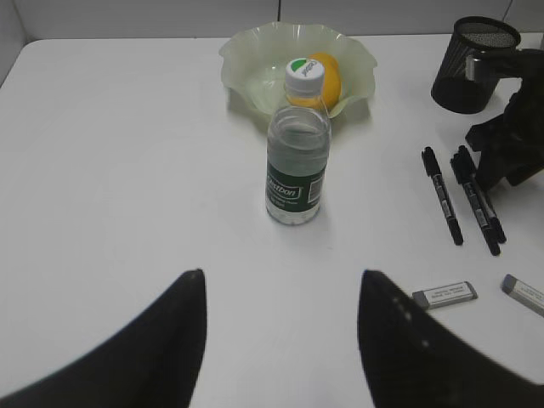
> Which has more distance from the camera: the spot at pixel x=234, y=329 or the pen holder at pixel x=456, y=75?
The pen holder at pixel x=456, y=75
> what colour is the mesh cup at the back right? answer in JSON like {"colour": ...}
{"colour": "black"}
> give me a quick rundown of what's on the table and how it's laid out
It's a white tabletop with a clear bottle standing near the middle and a pale bowl holding something orange behind it. On the right there are dark pens or markers, a couple of small grey items and a black mesh cup at the back, with a black gripper reaching in from the edge. Two dark fingers show at the bottom, and most of the left side is empty.
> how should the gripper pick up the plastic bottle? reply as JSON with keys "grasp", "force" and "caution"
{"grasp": "close the jaws around the sides of the body, keeping it upright", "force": "gentle, just enough to stop it slipping", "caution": "the thin plastic can dent, and the bowl is right behind it"}
